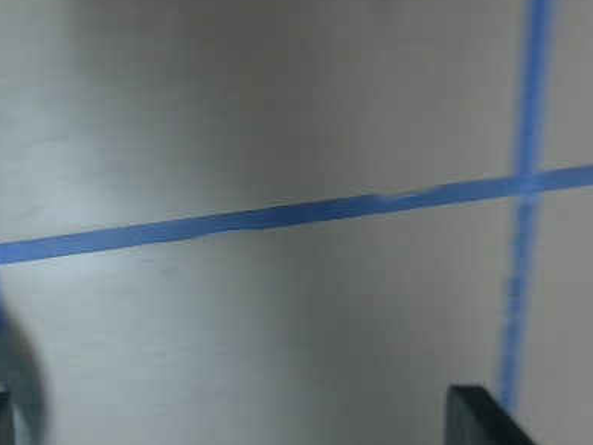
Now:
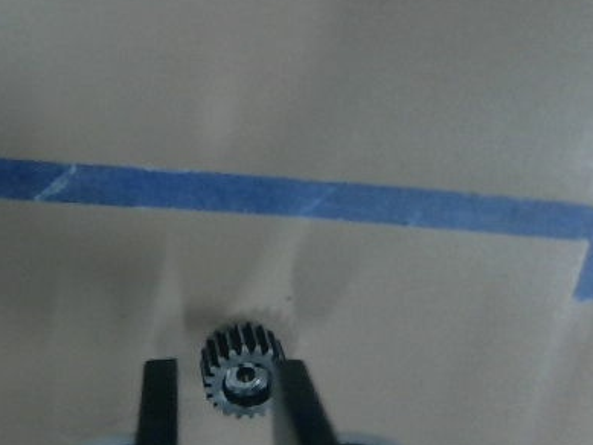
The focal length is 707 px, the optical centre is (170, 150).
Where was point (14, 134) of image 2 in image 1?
out of view
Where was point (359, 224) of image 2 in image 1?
out of view
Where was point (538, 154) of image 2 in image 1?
out of view
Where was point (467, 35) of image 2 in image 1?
out of view
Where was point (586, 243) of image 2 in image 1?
out of view
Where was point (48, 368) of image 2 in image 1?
out of view
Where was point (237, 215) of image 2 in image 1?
out of view
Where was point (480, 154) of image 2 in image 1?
out of view
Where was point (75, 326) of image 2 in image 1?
out of view
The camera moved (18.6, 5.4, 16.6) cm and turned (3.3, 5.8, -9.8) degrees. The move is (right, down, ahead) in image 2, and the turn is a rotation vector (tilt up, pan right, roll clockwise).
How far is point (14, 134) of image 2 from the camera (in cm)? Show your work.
In image 1: out of view, so can't triangulate
Estimated depth ≈ 16.0 cm
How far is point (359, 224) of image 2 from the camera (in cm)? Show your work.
In image 1: out of view, so can't triangulate
Estimated depth ≈ 17.3 cm
